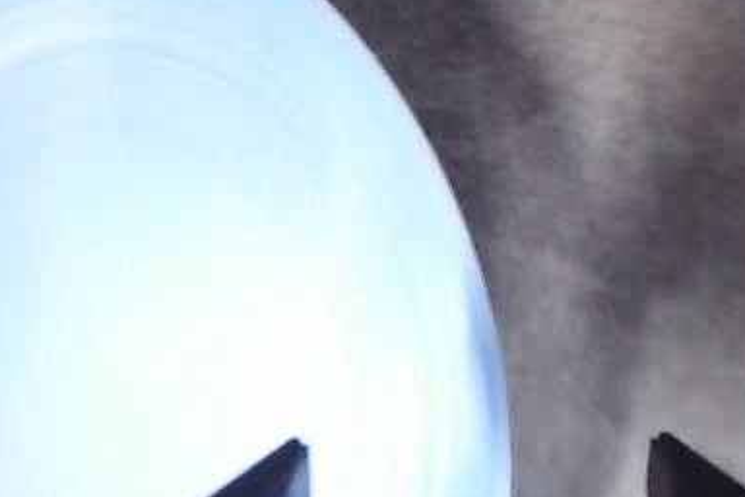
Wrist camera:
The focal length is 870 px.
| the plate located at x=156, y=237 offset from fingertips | 6.7 cm to the left, 0.9 cm up and 6.7 cm forward. |
